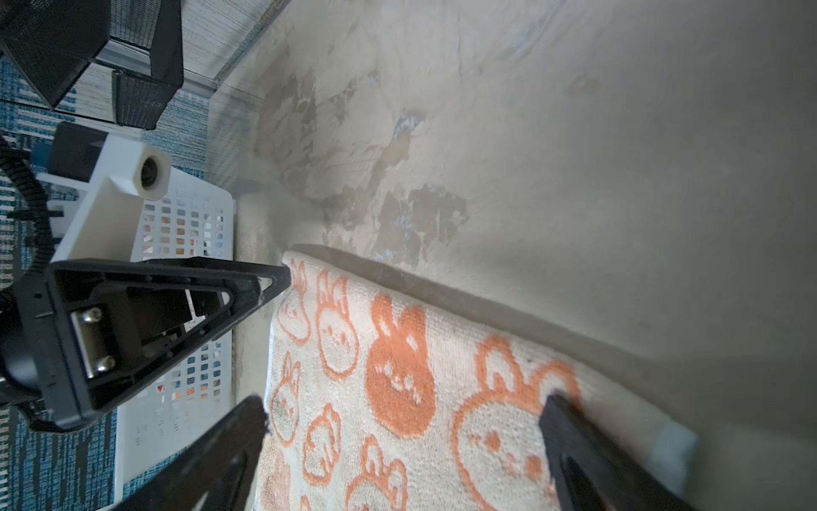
### Which way does the white perforated plastic basket @ (185, 224) travel if it's shoved inward, toward the photo's middle, right or left? Return JSON.
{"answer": "right"}

### Suppose a robot must pull the white perforated plastic basket @ (185, 224), not push it, so it lines up with the image centre. Which side of the white perforated plastic basket @ (185, 224) should the gripper hold, right or left? Return JSON.
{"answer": "right"}

